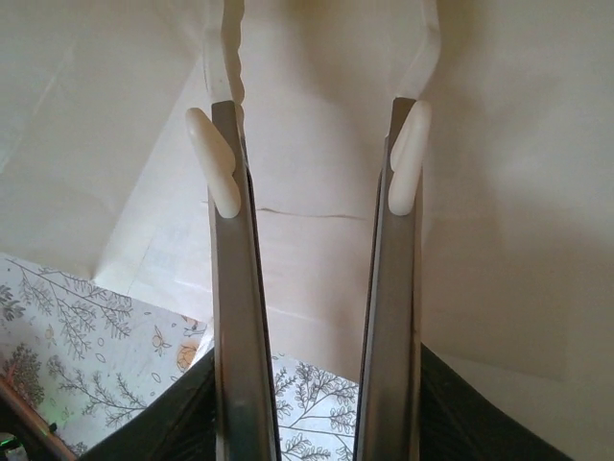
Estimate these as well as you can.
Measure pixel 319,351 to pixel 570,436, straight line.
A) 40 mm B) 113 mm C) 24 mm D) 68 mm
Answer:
B) 113 mm
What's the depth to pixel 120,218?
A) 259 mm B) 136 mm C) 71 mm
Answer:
A) 259 mm
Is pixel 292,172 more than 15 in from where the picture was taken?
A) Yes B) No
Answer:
B) No
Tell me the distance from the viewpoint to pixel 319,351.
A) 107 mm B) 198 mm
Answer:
B) 198 mm
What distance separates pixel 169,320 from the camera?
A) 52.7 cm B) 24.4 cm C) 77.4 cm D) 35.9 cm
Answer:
B) 24.4 cm
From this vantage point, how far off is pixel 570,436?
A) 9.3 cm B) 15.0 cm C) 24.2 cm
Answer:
B) 15.0 cm
